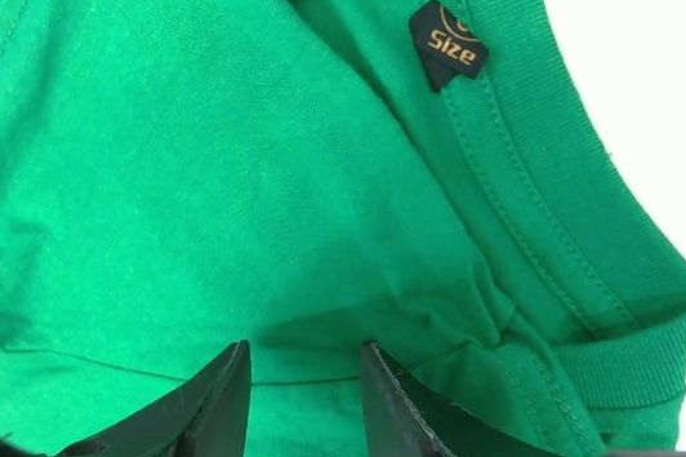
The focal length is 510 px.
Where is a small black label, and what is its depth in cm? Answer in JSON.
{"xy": [449, 50], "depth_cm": 12.0}
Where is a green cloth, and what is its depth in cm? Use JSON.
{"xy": [148, 173], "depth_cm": 16.1}
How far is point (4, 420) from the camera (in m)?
0.211
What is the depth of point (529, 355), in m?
0.133
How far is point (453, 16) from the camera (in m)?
0.117
